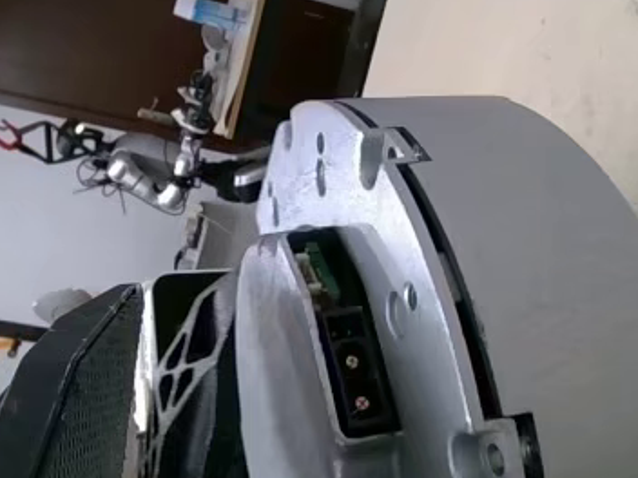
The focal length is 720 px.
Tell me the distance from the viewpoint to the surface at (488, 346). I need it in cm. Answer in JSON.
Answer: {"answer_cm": 7}
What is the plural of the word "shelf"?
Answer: Shelves
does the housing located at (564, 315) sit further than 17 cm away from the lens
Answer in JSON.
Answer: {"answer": false}
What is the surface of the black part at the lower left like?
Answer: It is covered in a fine mesh-like texture.
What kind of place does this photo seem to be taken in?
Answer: An indoor workshop or lab
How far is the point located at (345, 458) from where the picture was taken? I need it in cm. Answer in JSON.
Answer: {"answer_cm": 8}
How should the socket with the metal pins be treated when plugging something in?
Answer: Line it up gently; don't force it
